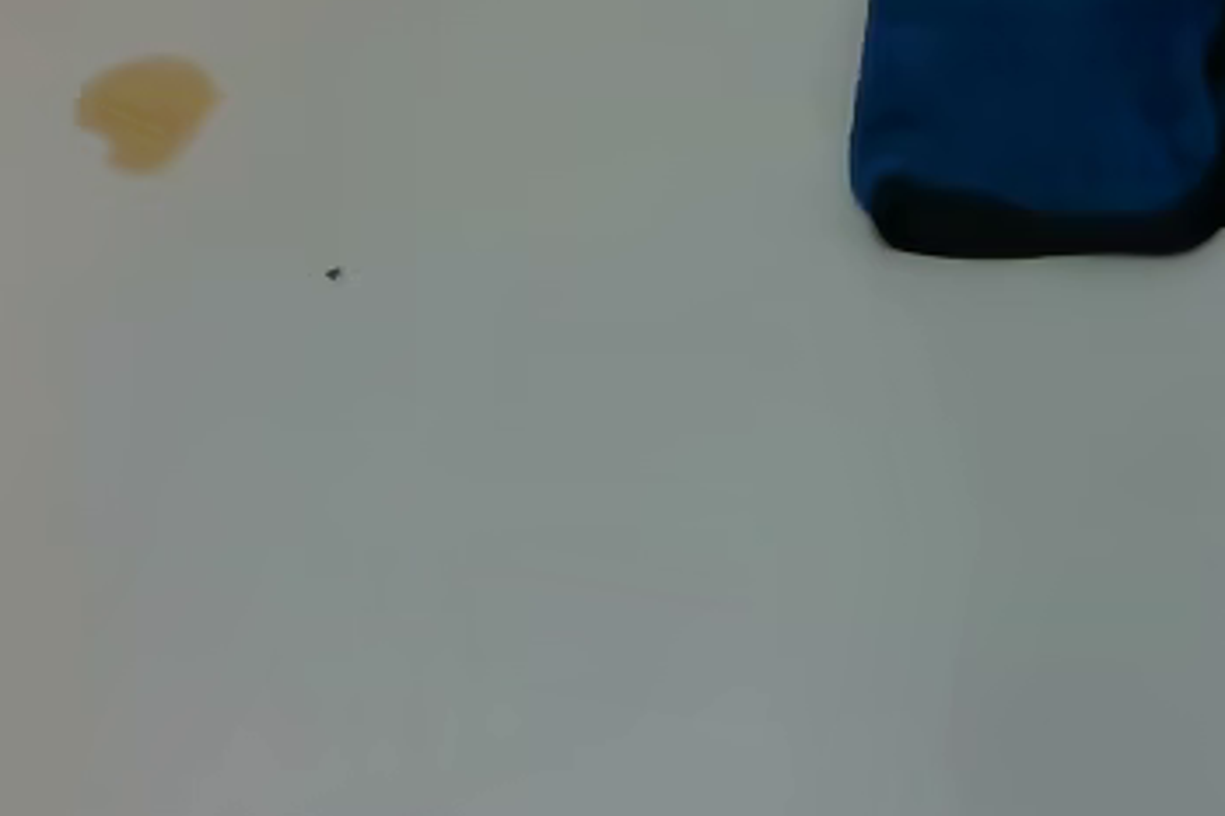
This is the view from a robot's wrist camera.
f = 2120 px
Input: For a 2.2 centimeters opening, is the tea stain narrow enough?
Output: no
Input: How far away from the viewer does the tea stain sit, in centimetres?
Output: 63.7
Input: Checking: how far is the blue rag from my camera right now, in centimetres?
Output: 62.2
